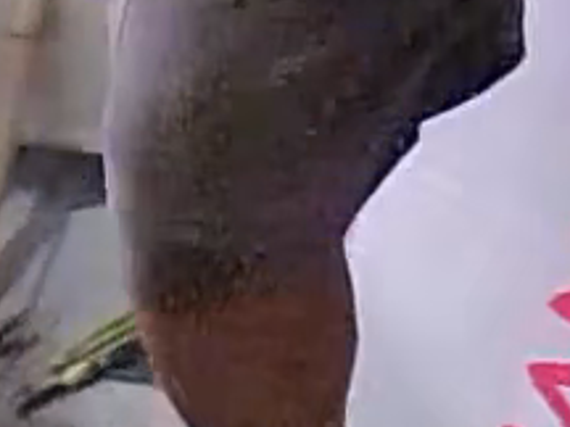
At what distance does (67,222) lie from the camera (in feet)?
4.038

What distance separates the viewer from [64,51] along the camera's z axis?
3.937 ft

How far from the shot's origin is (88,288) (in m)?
1.229

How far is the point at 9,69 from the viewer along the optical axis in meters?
1.190

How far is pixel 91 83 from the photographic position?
1.206 m

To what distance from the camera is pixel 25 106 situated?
3.927 feet

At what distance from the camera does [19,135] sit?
3.922ft

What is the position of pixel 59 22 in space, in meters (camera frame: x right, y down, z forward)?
(-0.179, -0.152, 1.198)

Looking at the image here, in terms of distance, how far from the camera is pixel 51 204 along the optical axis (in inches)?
47.36

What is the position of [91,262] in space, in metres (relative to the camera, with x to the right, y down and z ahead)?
(-0.158, 0.040, 1.232)

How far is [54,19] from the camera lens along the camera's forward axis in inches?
47.13
